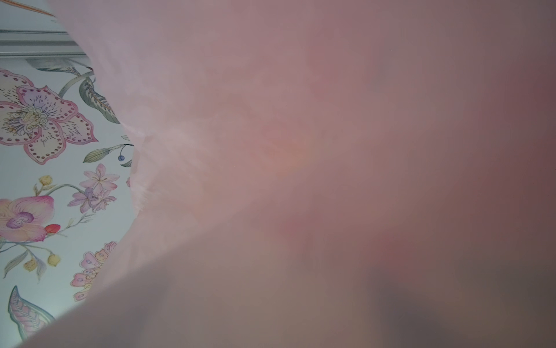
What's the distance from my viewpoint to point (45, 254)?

Approximately 39.6 centimetres.

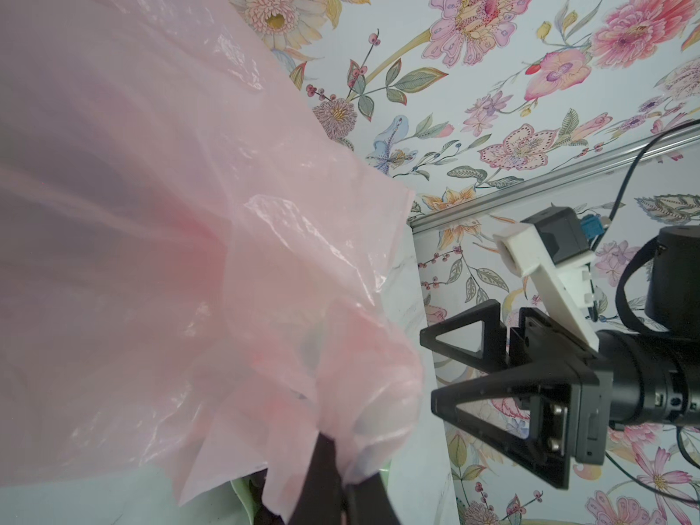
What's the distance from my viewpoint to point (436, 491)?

Approximately 59.1 centimetres.

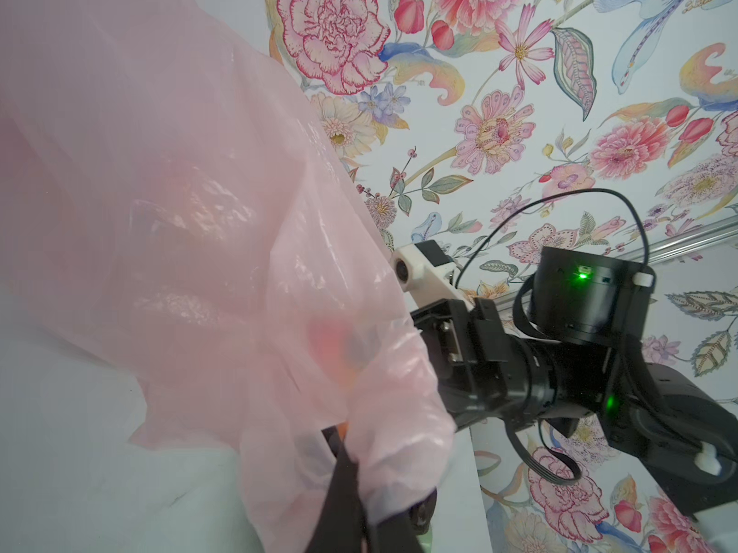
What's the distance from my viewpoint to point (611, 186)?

Approximately 63.3 centimetres.

